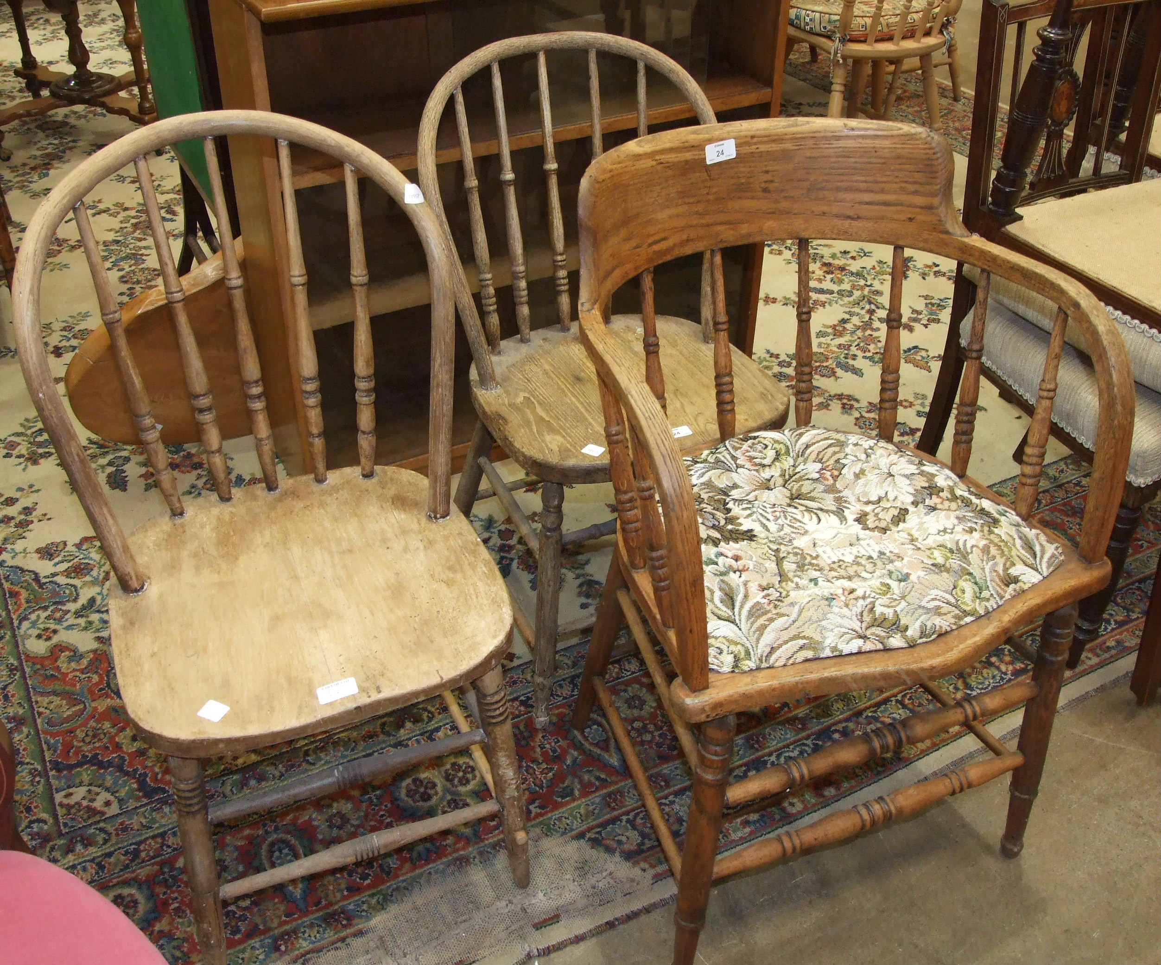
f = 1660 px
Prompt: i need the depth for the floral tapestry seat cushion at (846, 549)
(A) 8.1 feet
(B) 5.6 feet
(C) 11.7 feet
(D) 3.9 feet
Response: (B)

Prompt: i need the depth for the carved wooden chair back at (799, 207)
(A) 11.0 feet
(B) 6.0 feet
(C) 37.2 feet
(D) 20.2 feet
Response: (B)

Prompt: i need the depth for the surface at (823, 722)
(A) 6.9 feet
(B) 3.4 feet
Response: (A)

